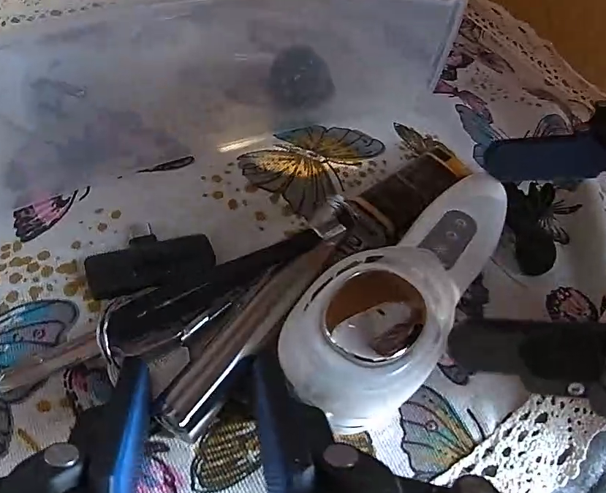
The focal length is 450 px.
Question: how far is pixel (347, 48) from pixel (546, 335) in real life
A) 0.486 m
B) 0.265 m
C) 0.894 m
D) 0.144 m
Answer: D

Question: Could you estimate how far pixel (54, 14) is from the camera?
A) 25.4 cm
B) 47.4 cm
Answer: A

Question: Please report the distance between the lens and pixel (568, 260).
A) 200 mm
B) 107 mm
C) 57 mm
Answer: A

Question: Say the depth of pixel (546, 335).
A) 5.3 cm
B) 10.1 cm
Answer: B

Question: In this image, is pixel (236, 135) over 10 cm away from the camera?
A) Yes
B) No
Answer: A

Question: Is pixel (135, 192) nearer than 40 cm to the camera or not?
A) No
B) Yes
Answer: B

